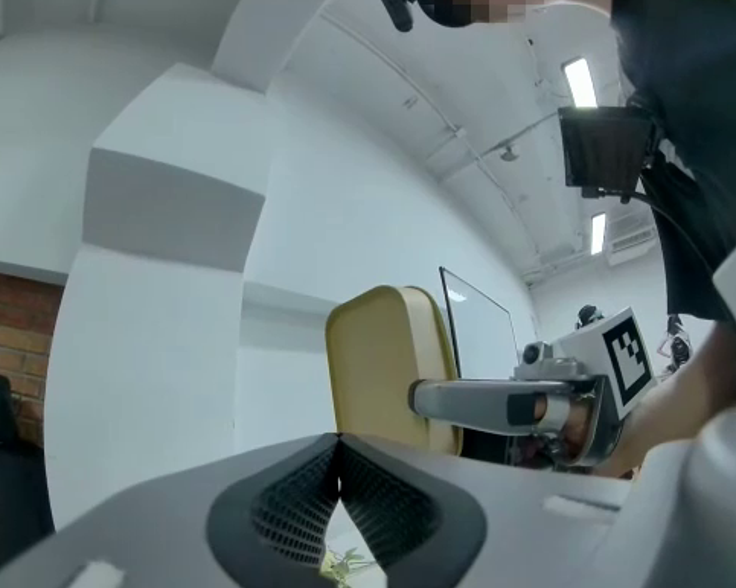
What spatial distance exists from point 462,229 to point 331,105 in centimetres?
158.9

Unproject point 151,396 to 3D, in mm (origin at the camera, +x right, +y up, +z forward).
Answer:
(-426, -198, 308)

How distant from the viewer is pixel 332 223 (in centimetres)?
95.2

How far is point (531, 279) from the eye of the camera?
14.304 ft

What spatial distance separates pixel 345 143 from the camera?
129.8 centimetres

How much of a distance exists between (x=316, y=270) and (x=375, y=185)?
0.821m

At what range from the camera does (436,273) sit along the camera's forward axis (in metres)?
1.469

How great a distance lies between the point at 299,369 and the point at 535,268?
4.759 m

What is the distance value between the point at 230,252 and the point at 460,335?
37.43 inches

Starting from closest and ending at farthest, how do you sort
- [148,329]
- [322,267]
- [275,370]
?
[148,329], [275,370], [322,267]

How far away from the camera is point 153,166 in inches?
12.82

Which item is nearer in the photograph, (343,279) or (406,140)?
(343,279)

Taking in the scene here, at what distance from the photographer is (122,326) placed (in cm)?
31.0

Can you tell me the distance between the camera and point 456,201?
8.126 ft

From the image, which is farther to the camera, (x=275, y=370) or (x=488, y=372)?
(x=488, y=372)

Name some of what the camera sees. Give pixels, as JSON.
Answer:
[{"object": "green sprig", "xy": [342, 568]}]

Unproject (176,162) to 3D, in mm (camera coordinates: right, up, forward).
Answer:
(-389, 294, 355)

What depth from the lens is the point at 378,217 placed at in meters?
1.221
